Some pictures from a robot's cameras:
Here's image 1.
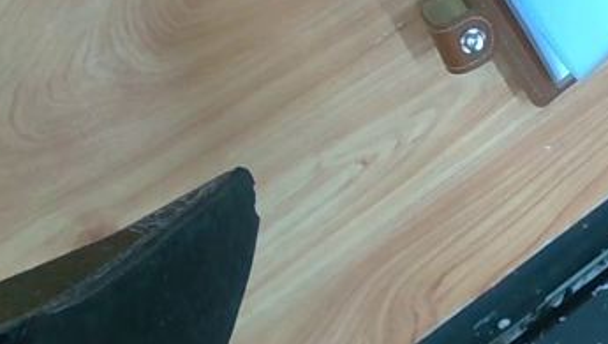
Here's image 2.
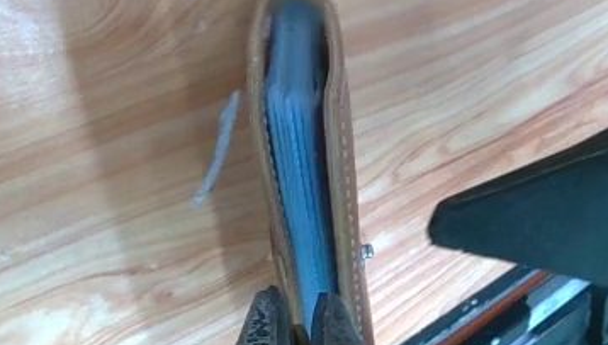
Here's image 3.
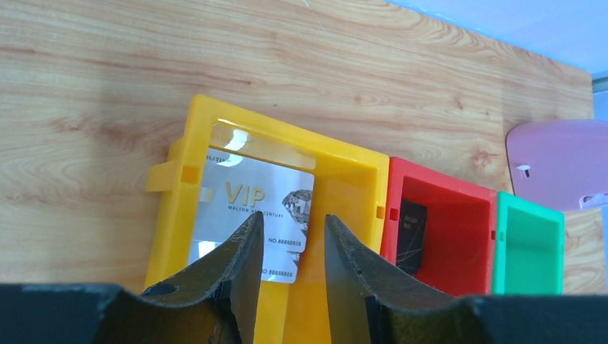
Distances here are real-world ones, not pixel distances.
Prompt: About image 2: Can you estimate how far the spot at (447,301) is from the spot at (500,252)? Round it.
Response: Approx. 4in.

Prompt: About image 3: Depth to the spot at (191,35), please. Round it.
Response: Approx. 9in.

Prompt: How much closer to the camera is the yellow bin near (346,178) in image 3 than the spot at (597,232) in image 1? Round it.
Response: 4in.

